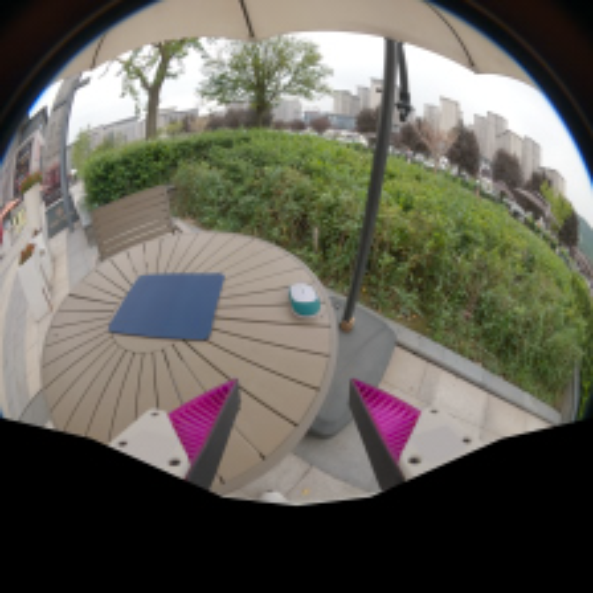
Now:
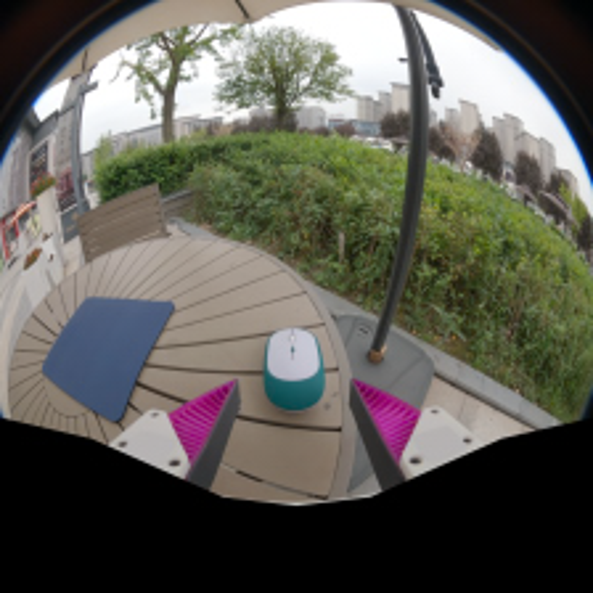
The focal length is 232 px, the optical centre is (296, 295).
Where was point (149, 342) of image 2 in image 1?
[214, 296]
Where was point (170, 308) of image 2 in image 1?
[221, 277]
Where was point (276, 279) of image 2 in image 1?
[284, 260]
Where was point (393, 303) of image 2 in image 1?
[358, 282]
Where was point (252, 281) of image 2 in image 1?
[270, 261]
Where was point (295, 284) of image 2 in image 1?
[296, 263]
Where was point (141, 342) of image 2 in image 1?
[209, 296]
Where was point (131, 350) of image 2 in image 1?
[203, 301]
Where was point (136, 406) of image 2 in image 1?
[217, 329]
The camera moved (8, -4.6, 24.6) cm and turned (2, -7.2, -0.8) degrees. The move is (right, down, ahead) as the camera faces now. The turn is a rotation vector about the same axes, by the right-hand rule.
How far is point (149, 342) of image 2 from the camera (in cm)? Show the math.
In image 1: (214, 296)
Lens distortion: too large to triangulate
Depth by eye ≈ 25.7 cm
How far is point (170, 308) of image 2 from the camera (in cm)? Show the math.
In image 1: (221, 277)
Lens distortion: too large to triangulate
Depth by eye ≈ 31.2 cm
